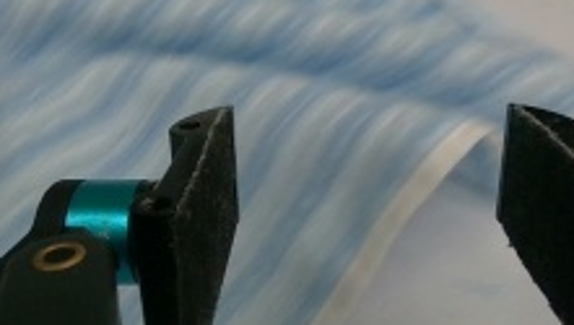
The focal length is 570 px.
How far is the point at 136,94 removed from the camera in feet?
0.67

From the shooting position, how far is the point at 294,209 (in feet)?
0.58

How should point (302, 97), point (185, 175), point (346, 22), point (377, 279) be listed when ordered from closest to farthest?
point (185, 175), point (377, 279), point (302, 97), point (346, 22)

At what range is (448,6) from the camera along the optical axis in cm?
23.4

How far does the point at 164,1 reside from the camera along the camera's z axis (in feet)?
0.76

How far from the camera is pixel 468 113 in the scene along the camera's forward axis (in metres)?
0.20

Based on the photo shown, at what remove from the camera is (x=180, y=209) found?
0.07 metres

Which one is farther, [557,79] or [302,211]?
[557,79]

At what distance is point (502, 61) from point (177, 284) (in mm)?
180

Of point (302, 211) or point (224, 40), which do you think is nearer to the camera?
point (302, 211)

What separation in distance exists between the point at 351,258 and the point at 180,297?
3.95 inches

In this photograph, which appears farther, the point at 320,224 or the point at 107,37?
the point at 107,37

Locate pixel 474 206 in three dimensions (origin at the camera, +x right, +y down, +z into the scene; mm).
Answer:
(60, 14, 179)

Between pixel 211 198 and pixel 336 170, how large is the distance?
0.325ft

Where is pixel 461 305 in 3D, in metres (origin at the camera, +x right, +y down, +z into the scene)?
(0.050, 0.041, 0.161)

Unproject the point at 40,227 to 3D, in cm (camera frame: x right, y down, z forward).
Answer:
(-3.3, 0.9, 7.8)

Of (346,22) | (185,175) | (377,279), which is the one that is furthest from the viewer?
(346,22)

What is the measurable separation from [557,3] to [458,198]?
0.12 m

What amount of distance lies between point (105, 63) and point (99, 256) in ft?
0.52

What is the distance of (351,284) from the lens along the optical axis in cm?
16.5

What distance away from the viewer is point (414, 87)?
0.21 m

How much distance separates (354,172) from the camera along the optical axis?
0.596ft
